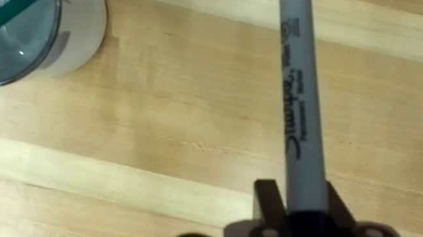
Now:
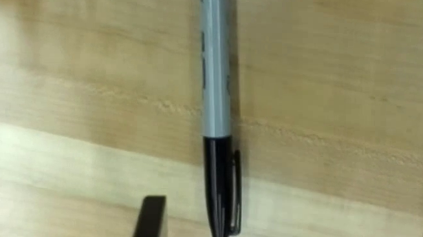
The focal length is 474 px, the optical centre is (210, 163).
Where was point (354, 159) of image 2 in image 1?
hidden
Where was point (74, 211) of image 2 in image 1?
[132, 219]
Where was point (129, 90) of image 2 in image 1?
[174, 135]
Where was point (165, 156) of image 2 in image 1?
[198, 180]
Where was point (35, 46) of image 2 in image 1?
[111, 105]
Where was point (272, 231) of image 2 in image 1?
hidden
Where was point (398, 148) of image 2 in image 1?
[360, 176]
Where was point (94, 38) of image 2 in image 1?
[152, 100]
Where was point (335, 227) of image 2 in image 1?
hidden
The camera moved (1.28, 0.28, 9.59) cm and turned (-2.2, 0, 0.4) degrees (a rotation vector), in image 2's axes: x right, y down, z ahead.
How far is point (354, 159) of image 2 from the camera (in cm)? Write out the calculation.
Same point in image 1: hidden, so can't triangulate
Depth ~ 21.8 cm
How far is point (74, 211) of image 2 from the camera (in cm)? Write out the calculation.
Same point in image 1: (132, 219)
Lens distortion: small
Corrected for the turn = (132, 219) rotated by (2.2, 0, -0.4) degrees = (133, 201)
Disparity in x = 133 - 74 = 59 px
Pixels from centre = 133 - 210 = -77 px
Depth = (focal length * move right - pixels from centre * move ahead) / disparity = (474 * 1.28 - (-77) * 9.59) / 59 = (606.72 - (-738.43)) / 59 = 1345.15 / 59 = 22.8 cm
